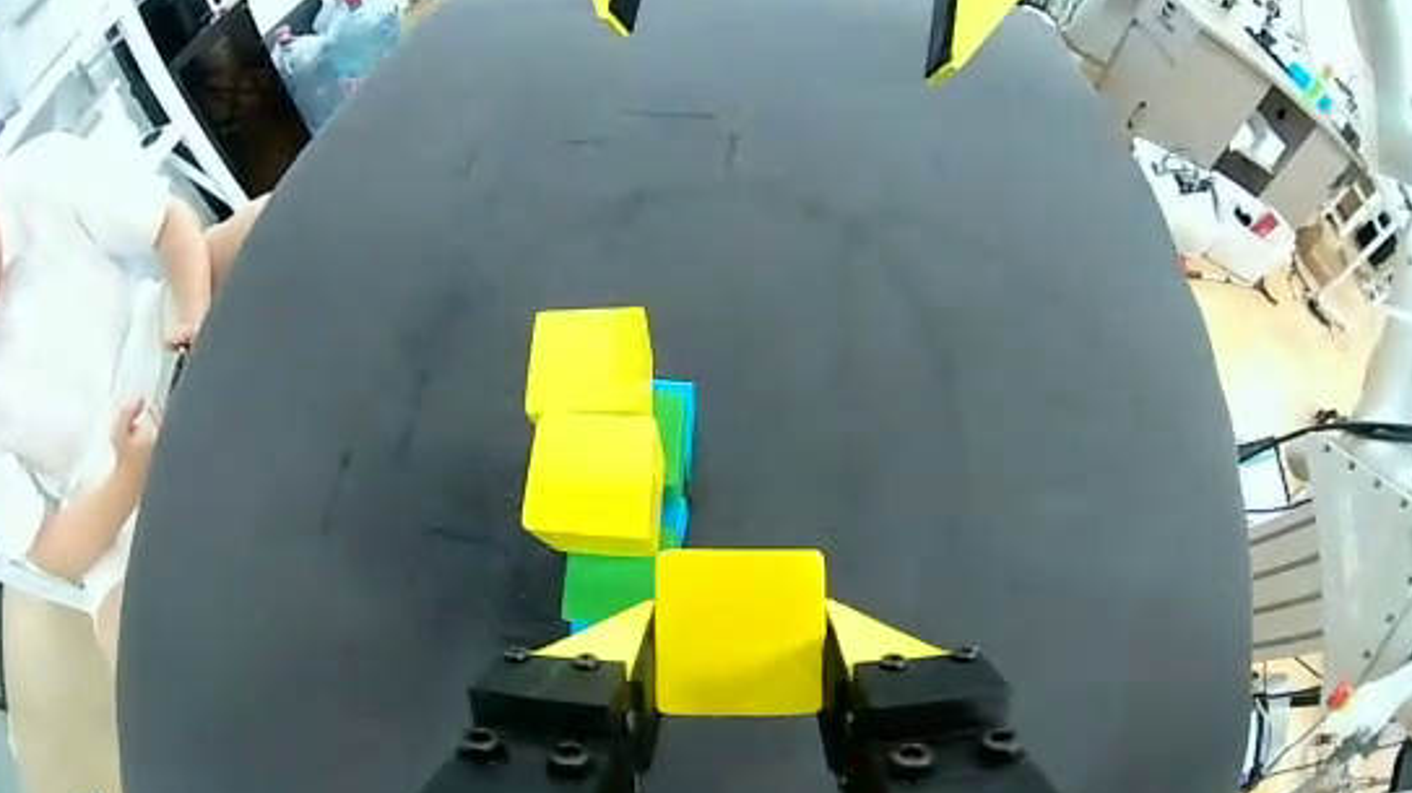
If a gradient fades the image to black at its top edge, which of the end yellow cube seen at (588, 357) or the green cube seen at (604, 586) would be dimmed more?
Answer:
The end yellow cube
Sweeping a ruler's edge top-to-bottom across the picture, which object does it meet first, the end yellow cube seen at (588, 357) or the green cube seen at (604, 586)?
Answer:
The end yellow cube
